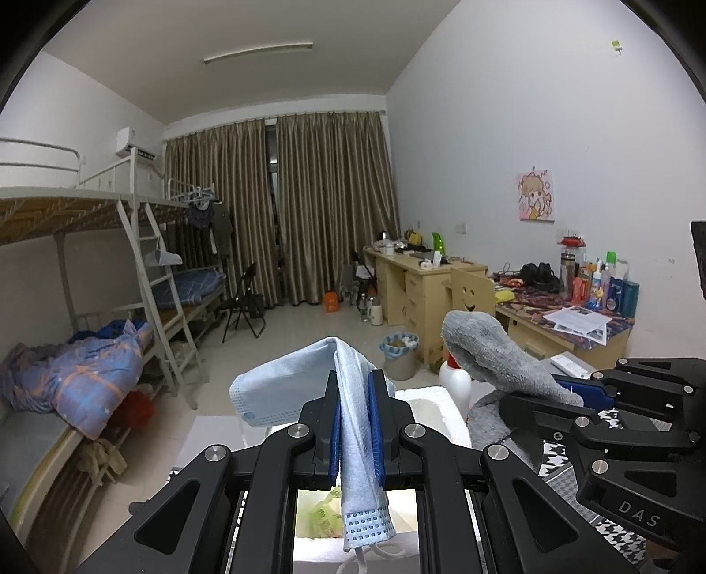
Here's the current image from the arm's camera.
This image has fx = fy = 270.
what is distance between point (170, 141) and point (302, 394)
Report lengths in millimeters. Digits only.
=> 4503
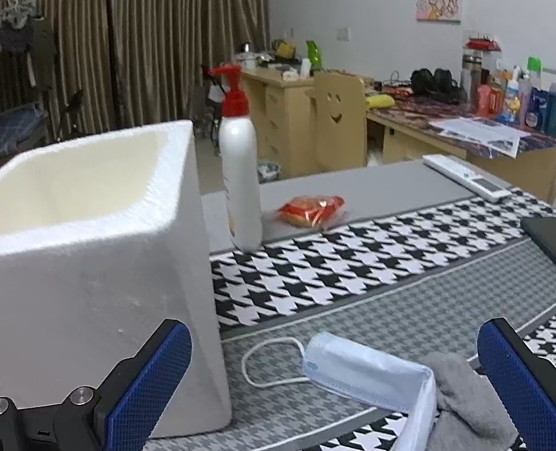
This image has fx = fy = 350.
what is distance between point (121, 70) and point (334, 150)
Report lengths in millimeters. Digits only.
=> 2866
